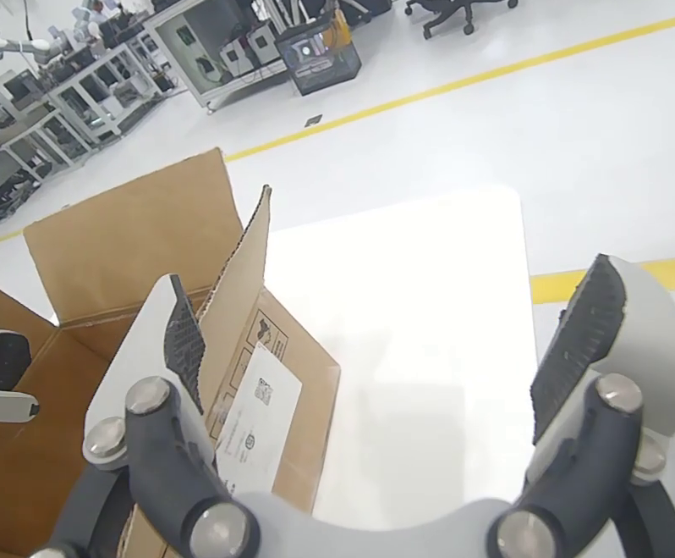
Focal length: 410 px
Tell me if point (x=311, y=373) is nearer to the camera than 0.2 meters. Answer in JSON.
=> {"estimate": false}
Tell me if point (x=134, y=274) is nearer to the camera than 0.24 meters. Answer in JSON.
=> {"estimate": false}
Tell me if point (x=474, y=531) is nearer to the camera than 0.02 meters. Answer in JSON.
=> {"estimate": false}
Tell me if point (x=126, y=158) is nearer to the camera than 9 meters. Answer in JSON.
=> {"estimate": true}
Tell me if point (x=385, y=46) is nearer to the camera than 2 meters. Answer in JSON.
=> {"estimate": false}
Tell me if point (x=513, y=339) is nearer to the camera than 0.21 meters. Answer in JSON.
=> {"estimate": false}
